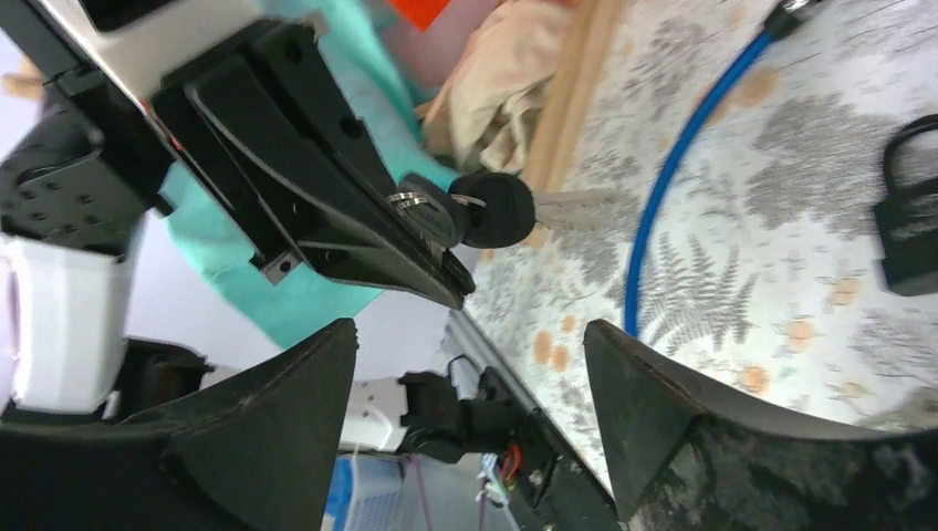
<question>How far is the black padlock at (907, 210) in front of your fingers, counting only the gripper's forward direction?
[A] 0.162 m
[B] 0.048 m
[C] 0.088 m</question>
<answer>[C]</answer>
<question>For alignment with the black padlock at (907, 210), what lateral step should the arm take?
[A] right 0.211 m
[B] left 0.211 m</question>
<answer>[A]</answer>
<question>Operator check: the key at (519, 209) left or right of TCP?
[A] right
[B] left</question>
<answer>[A]</answer>
